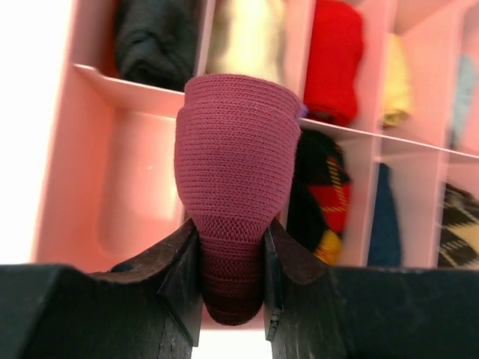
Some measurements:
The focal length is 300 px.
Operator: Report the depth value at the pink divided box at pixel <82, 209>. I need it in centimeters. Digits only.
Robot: 17.7
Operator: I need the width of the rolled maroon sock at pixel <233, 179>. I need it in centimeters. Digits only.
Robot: 4.0
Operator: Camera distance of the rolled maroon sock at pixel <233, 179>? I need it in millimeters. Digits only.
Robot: 100
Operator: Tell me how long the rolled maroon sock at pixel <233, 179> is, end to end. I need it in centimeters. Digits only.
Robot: 8.5
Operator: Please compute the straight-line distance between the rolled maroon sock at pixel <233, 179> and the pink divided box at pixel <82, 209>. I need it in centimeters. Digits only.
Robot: 12.4
